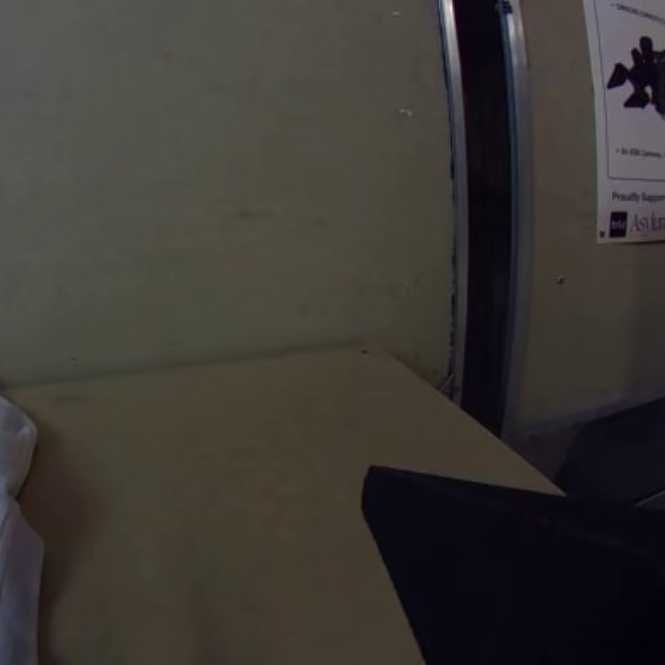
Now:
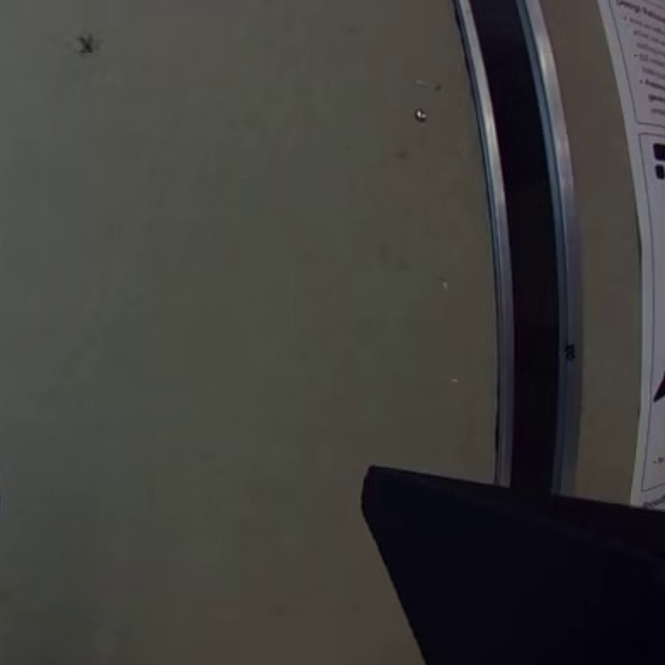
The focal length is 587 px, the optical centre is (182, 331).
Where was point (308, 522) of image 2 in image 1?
[266, 121]
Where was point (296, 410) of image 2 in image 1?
[248, 17]
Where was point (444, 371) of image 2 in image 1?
[385, 4]
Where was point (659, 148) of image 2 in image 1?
out of view
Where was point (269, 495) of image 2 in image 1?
[227, 91]
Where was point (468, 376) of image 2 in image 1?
[409, 13]
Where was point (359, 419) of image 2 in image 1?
[307, 31]
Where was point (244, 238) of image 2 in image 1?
out of view
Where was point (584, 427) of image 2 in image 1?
[534, 85]
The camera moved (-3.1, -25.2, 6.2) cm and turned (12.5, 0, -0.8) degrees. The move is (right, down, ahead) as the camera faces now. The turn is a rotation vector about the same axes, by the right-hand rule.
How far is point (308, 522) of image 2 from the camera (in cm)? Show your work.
In image 1: (266, 121)
Lens distortion: too large to triangulate
Depth: about 50.0 cm
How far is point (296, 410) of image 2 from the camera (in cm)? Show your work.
In image 1: (248, 17)
Lens distortion: too large to triangulate
Depth: about 49.3 cm
